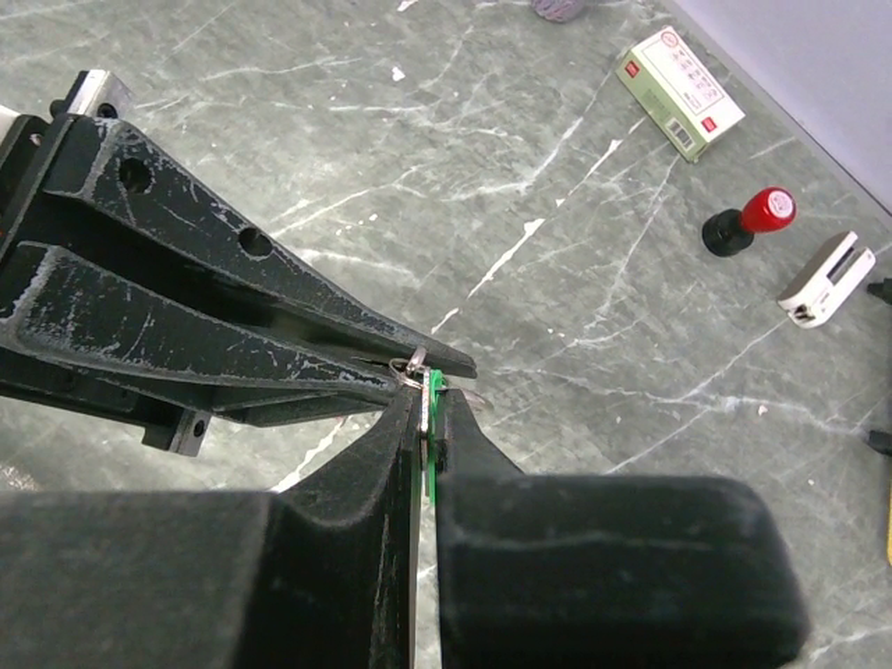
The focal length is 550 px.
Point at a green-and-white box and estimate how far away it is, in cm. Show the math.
Position in the image: (661, 70)
Endpoints: (639, 45), (716, 138)
Span in pixels = √((716 - 639)² + (138 - 45)²) = 121 px
Actual span ≈ 11.0 cm
Distance = focal length · actual span / span in pixels = 550 · 11.0 / 121 = 50.0 cm
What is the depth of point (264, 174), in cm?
43.6
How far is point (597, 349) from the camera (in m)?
0.465
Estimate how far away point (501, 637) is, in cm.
3.8
